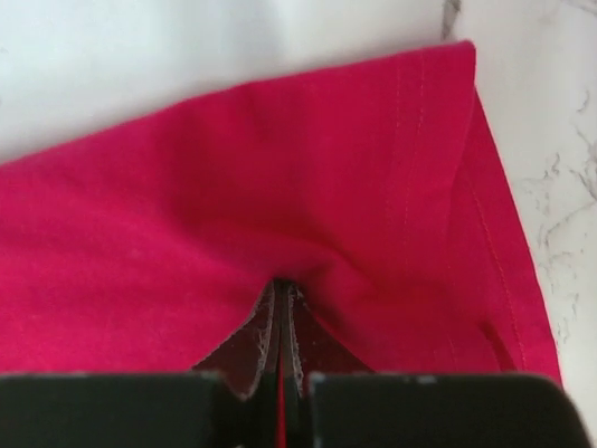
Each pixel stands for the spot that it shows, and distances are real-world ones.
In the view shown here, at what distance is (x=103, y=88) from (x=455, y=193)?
0.117 meters

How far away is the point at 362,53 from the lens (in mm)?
138

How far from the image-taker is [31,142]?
0.435 ft

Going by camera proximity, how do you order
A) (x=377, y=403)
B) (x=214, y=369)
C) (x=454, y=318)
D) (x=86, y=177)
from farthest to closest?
(x=454, y=318), (x=86, y=177), (x=214, y=369), (x=377, y=403)

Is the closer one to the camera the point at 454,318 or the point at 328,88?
the point at 328,88

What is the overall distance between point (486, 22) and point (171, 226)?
0.118 m

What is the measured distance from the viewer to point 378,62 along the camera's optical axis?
133 mm

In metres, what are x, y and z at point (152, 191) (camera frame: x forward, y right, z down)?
(0.132, -0.045, -0.010)

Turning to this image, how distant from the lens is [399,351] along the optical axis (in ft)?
0.497

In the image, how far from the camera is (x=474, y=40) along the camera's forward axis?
0.463ft

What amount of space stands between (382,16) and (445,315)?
0.101m

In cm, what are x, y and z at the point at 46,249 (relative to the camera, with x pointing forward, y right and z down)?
(13.3, -7.9, 0.8)

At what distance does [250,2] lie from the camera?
0.429 ft

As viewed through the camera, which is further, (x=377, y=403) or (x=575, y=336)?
(x=575, y=336)

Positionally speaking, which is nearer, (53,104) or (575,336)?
(53,104)

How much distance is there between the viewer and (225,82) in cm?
13.5

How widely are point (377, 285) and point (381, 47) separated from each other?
0.077 m

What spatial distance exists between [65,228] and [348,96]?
9.6cm

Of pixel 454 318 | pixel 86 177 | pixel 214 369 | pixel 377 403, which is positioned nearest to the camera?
pixel 377 403

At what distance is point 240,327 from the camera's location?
0.104 meters

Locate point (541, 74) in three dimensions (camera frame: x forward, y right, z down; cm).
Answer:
(14.6, 8.0, -4.9)

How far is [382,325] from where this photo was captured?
15.1 cm

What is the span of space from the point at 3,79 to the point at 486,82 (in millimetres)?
150
